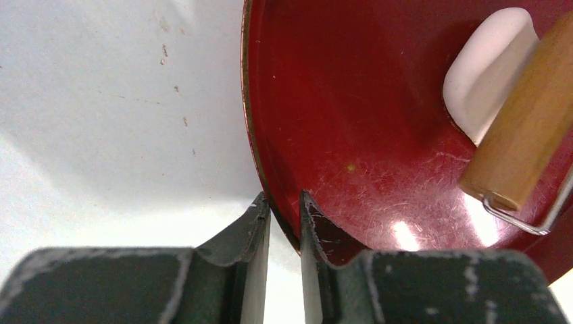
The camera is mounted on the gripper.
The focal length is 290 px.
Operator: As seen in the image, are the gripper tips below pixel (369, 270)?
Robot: No.
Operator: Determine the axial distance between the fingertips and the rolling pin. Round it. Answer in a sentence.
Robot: I'd say 2 centimetres.
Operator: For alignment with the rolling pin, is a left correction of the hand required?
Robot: No.
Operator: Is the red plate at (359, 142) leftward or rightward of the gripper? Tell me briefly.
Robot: Right.
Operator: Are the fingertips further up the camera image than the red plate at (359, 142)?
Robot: No.
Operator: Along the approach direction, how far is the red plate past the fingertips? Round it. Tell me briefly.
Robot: About 3 centimetres.
